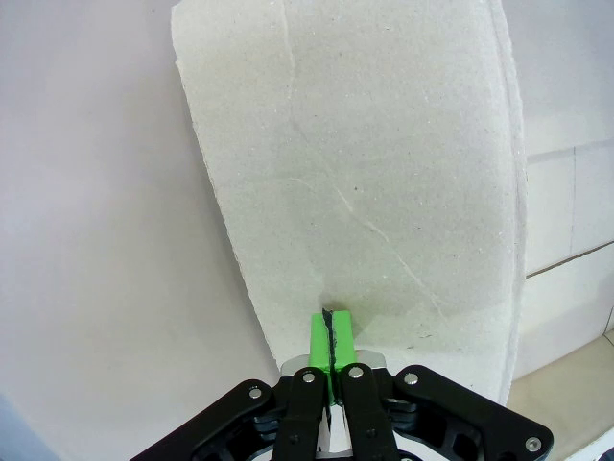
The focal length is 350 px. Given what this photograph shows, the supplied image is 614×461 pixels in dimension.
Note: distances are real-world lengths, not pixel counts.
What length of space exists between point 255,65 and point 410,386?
121 millimetres

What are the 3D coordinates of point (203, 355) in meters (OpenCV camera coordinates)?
(-0.074, 0.089, 0.236)

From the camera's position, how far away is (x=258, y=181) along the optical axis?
0.138 m

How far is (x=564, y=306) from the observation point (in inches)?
9.60

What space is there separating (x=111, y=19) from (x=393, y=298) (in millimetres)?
214

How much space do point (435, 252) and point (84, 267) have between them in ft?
0.715

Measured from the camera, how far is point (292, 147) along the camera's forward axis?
0.426 ft

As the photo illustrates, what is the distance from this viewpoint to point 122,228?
7.80 inches

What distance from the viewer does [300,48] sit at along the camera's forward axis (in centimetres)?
11.3

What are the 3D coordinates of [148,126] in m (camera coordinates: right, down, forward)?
(-0.089, -0.061, 0.178)

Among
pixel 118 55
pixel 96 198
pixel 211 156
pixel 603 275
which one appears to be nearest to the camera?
pixel 211 156

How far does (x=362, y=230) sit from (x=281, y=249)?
0.116 ft

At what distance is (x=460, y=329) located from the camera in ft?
0.487

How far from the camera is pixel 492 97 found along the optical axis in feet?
0.362

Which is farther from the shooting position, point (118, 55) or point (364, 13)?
point (118, 55)

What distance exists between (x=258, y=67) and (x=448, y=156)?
7.8 centimetres

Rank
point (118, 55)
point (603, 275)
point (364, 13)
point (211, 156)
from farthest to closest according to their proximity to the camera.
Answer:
point (603, 275) → point (118, 55) → point (211, 156) → point (364, 13)

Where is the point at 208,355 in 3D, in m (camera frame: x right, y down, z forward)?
(-0.070, 0.088, 0.236)

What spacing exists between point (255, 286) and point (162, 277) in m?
0.088

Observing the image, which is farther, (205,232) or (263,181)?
(205,232)

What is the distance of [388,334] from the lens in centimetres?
15.5

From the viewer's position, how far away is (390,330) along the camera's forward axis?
0.154 m

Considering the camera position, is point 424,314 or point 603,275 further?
point 603,275
